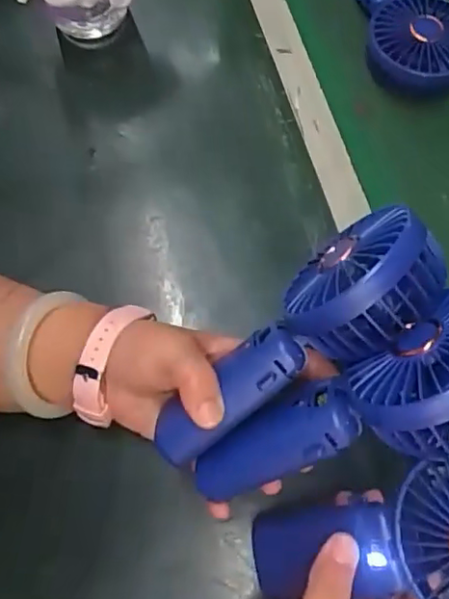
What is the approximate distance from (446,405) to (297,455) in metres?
0.087

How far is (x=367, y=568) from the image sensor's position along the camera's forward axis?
0.325m

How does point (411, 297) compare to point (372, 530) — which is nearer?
point (411, 297)

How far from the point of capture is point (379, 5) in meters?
0.469

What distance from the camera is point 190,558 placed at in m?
0.395

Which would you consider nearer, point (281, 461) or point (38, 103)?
point (281, 461)

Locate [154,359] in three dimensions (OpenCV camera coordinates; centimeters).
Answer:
(-3.7, 3.2, 33.8)

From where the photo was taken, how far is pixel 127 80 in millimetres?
483

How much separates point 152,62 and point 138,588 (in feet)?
1.246

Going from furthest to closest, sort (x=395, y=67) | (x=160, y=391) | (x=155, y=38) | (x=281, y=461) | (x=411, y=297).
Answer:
(x=155, y=38), (x=395, y=67), (x=160, y=391), (x=281, y=461), (x=411, y=297)

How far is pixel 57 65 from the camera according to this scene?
0.481 m

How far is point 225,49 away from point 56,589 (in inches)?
15.95

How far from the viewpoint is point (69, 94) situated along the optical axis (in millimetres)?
482

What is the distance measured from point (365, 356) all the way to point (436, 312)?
42 mm

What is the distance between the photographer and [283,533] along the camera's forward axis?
354mm

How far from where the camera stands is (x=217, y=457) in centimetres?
33.3

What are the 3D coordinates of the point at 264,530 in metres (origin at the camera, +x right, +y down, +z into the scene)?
(0.024, 0.132, 0.366)

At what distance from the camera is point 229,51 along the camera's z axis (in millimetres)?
479

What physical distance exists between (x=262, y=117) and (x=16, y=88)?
200 millimetres

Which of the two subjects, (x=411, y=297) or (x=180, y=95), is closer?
(x=411, y=297)

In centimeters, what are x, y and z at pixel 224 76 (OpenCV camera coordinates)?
(0.0, -18.0, 47.1)

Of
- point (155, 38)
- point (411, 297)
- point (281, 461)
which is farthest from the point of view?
point (155, 38)

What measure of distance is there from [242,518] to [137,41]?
36.5cm
